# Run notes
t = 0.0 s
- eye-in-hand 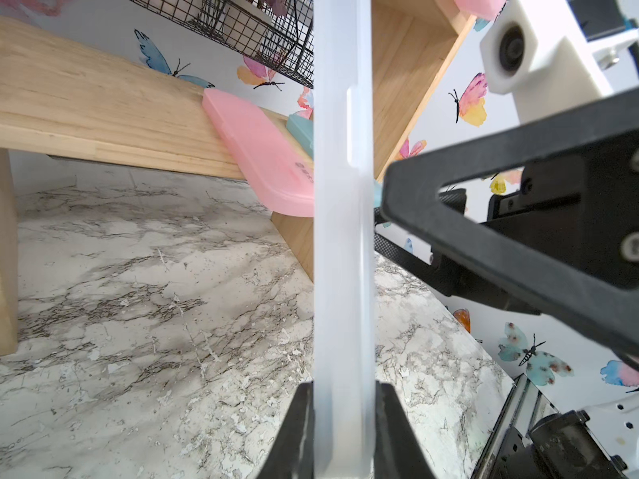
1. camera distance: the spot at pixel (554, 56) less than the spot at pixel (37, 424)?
Yes
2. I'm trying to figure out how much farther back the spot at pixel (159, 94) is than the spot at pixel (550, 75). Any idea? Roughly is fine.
Around 20cm
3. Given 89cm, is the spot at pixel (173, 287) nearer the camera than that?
Yes
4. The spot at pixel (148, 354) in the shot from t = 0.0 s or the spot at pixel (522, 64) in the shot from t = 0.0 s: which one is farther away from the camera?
The spot at pixel (148, 354) in the shot from t = 0.0 s
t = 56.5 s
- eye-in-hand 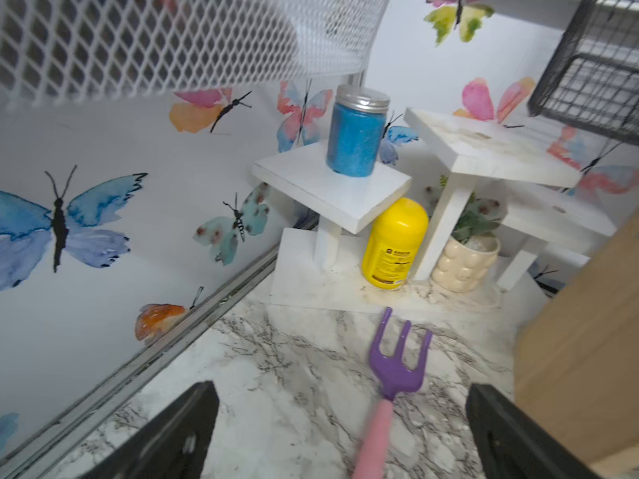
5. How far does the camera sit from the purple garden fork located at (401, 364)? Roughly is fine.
Around 32cm
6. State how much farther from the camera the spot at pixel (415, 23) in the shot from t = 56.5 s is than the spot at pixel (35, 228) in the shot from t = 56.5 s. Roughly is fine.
Around 19cm
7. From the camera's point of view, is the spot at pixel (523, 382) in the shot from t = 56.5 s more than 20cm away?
Yes
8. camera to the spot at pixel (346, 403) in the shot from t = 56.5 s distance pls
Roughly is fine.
Around 29cm
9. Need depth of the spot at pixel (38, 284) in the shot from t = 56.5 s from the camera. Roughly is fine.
Around 27cm
